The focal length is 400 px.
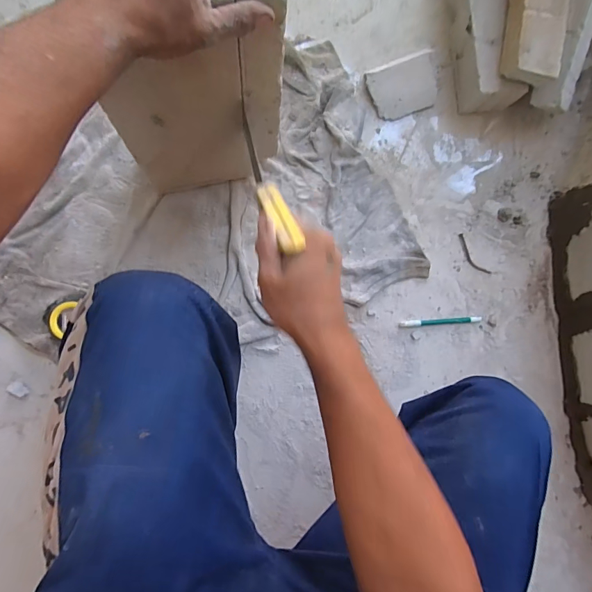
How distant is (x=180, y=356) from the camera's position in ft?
1.26

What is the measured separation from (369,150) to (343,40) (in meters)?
0.19

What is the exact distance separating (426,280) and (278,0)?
486mm

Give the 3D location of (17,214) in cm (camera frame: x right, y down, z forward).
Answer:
(-16.0, -4.7, 23.0)

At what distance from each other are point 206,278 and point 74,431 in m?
0.34

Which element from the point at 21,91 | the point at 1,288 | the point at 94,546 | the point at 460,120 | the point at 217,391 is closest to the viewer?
the point at 21,91

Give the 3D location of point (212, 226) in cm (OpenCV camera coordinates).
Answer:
(-13.6, -11.3, 65.3)

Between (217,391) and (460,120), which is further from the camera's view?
(460,120)

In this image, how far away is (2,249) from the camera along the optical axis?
1.981 feet

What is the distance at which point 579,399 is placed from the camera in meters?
0.69

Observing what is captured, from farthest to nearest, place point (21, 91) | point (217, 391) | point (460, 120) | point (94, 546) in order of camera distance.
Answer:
1. point (460, 120)
2. point (217, 391)
3. point (94, 546)
4. point (21, 91)

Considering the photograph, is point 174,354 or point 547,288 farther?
point 547,288

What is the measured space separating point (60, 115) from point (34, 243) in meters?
0.46

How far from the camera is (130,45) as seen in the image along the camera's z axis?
0.936 ft

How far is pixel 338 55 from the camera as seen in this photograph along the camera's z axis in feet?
2.24

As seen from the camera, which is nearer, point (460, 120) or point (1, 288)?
point (1, 288)

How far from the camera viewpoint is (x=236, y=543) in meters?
0.43

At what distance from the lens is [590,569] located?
2.324 feet

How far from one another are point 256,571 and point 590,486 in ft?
2.04

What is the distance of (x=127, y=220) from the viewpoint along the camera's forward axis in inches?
24.92

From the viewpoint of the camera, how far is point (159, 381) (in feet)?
1.21

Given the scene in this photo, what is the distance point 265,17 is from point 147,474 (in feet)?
1.36

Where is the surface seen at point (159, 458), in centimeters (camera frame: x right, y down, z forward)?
(-12.2, 14.5, 35.8)
